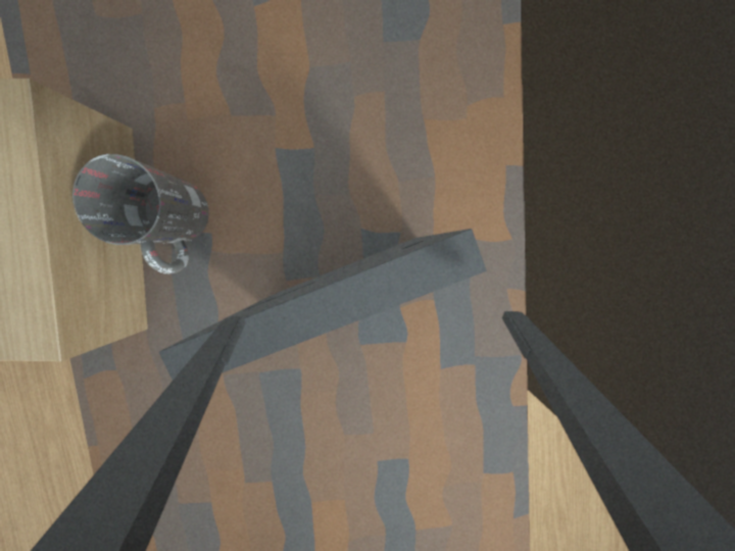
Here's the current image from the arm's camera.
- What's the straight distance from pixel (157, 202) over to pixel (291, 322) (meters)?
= 0.251
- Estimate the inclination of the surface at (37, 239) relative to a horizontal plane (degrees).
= 0
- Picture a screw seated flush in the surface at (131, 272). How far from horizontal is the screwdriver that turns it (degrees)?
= 0
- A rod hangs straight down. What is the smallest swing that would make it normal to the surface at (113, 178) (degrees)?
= 88
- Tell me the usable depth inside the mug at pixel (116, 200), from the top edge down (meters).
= 0.067
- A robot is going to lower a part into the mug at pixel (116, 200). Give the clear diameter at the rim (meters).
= 0.068
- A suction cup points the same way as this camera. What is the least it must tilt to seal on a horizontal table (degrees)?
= 6
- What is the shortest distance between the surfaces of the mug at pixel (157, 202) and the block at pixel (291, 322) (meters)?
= 0.078
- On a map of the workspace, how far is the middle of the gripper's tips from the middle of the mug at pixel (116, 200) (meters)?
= 0.213
